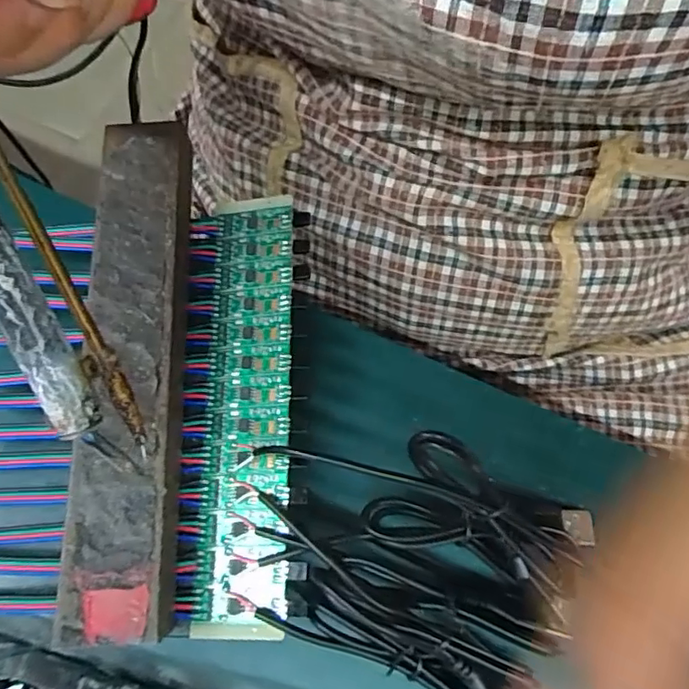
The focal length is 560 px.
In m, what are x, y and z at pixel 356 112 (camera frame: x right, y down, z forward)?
(0.005, -0.098, 0.239)

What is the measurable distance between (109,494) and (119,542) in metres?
0.016

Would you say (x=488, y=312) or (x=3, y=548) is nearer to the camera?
(x=3, y=548)

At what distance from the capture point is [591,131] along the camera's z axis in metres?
0.225

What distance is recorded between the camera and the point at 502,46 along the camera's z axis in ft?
0.485

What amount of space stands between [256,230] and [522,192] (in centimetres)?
11.3

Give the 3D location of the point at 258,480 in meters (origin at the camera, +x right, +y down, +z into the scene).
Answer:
(-0.030, 0.048, 0.198)

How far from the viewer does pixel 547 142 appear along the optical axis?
8.97 inches

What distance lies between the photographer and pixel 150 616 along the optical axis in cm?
17.1

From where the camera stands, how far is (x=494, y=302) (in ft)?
0.887

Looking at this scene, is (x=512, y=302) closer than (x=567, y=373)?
Yes

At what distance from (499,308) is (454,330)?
0.029m

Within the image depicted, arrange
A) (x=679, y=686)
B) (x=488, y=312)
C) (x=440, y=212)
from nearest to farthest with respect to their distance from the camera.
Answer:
1. (x=679, y=686)
2. (x=440, y=212)
3. (x=488, y=312)

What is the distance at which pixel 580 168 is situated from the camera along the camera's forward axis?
226mm

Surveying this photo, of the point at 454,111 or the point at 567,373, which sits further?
the point at 567,373

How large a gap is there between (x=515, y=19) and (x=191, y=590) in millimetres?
195

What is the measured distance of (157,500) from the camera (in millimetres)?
182

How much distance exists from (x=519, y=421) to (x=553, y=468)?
2.2 centimetres

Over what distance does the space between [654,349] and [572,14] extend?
0.211 metres

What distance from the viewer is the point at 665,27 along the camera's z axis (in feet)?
0.437

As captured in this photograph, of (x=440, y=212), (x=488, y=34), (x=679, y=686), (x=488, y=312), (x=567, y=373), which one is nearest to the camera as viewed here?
(x=679, y=686)

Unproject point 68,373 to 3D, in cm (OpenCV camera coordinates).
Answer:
(-7.1, 0.8, 14.6)

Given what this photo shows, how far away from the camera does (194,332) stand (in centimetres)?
22.2
